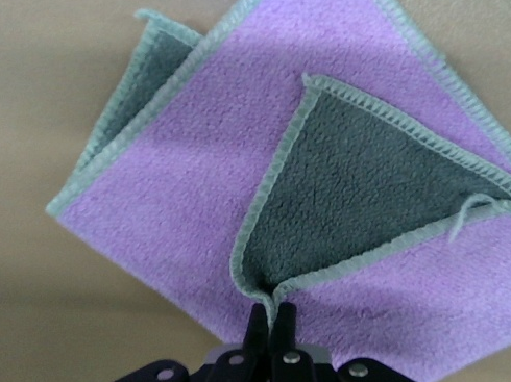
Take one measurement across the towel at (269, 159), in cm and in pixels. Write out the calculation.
True size ~ 18.0 cm
Edges: (142, 10), (450, 373)
Size in the image = sqrt((450 - 142)**2 + (373 - 10)**2) = 476 px
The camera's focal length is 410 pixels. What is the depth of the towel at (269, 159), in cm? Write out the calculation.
Distance from the camera = focal length * true size / size in the image = 410 * 18.0 / 476 = 15.5 cm
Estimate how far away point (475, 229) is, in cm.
14.4
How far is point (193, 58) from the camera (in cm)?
13.9
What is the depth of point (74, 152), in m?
0.16
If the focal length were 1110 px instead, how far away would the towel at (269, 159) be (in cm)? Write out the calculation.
Distance from the camera = focal length * true size / size in the image = 1110 * 18.0 / 476 = 42.0 cm
